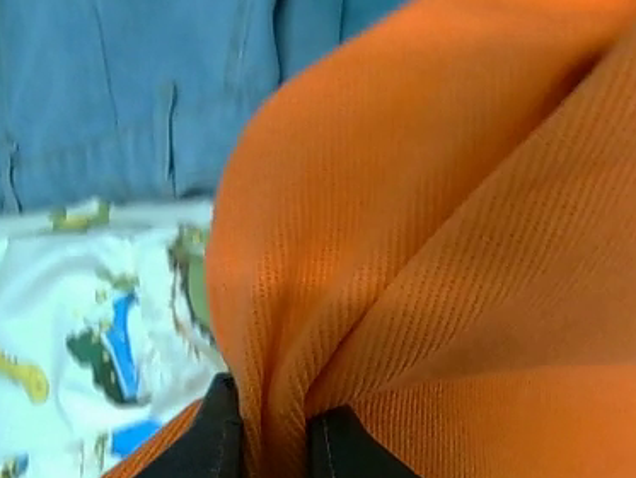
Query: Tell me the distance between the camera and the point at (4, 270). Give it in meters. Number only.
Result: 0.35
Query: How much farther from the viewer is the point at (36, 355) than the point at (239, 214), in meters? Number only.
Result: 0.24
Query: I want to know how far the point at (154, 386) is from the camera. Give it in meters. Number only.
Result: 0.33
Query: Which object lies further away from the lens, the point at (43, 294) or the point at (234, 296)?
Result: point at (43, 294)
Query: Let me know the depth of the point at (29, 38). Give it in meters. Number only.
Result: 0.40
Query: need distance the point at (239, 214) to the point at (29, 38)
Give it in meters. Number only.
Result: 0.33
